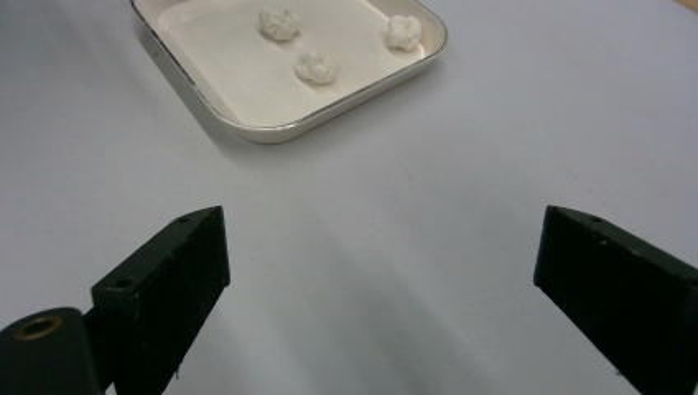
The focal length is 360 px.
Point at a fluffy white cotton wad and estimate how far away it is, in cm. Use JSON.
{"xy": [404, 25], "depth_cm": 22.2}
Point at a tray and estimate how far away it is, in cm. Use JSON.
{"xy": [234, 63], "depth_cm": 20.7}
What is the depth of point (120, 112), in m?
0.183
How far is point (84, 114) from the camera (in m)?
0.181
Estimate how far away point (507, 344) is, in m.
0.140
